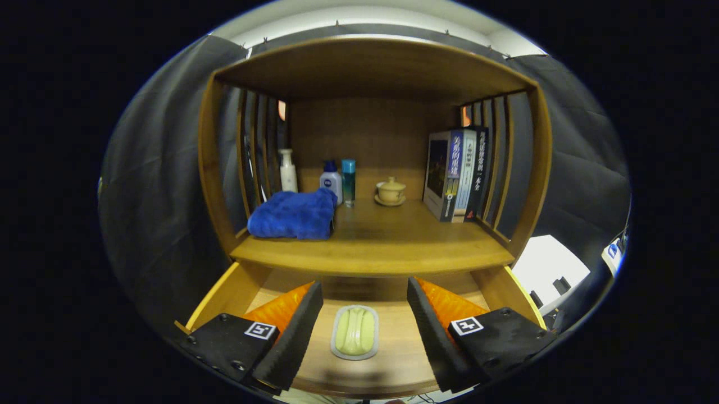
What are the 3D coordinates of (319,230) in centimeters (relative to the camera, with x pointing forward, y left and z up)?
(31.1, 7.9, -4.1)

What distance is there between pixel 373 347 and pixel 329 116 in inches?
24.60

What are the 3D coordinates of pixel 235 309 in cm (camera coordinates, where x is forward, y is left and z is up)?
(22.2, 23.9, -21.1)

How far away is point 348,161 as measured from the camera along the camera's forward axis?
44.5 centimetres

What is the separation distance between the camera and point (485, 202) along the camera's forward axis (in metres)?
0.359

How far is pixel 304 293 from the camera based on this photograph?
12.1cm

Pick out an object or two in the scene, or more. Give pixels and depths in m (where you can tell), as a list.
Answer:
- white pump bottle (289, 171): 0.447 m
- saucer (390, 204): 0.487 m
- light oval tray (354, 331): 0.246 m
- folded blue towel (293, 214): 0.315 m
- pulled-out drawer (392, 359)
- slim teal bottle (348, 181): 0.469 m

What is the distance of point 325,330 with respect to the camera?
246mm

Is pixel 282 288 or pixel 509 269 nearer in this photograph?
pixel 509 269

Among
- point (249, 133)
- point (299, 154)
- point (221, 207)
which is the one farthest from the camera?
point (299, 154)

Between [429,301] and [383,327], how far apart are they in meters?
0.226

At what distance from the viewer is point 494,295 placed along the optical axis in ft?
0.832

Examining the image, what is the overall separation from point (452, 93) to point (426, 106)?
0.122m

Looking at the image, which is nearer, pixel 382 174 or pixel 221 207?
pixel 221 207

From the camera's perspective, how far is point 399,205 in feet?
1.671

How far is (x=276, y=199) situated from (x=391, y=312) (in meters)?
0.353

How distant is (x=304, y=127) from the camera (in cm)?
47.5

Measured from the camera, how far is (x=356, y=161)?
519 mm
